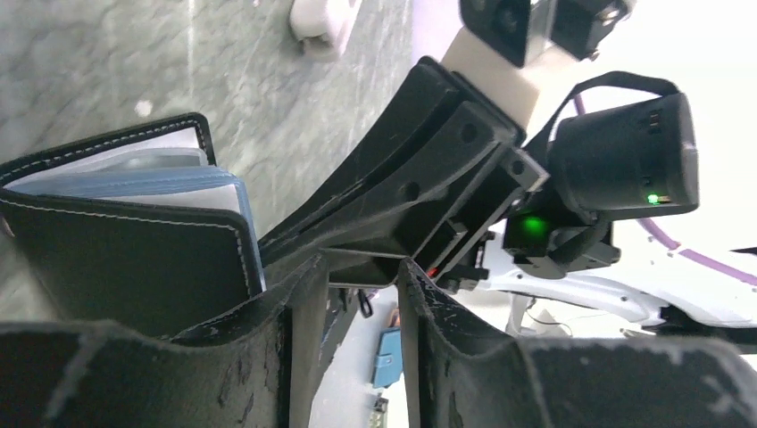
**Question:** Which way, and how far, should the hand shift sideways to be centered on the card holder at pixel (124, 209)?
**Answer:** left: 5.9 centimeters

